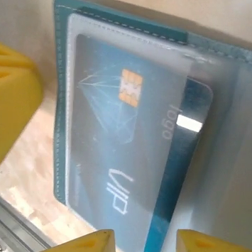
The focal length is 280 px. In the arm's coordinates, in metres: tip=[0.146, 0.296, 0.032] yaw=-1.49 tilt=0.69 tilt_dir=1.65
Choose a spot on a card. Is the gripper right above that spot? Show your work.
Card: pixel (116, 148)
Going straight down, the gripper lands at: (168, 220)
Error right in the image ≈ -0.024 m
Error up in the image ≈ 0.023 m
Image right, in the arm's axes = (cos(yaw), sin(yaw)) = (cos(-1.49), sin(-1.49)) = (0.081, -0.997)
Image up, in the arm's axes = (-sin(yaw), cos(yaw)) = (0.997, 0.081)
Move = error right * image right + error up * image up = -0.024 * (0.081, -0.997) + 0.023 * (0.997, 0.081) = (0.021, 0.026) m
Goal = tip + move = (0.146, 0.296) + (0.021, 0.026) = (0.167, 0.322) m
Distance to move = sqrt(0.021^2 + 0.026^2) = 0.033 m
Lined up (within 0.02 m)? 0.033 >= 0.02, so no
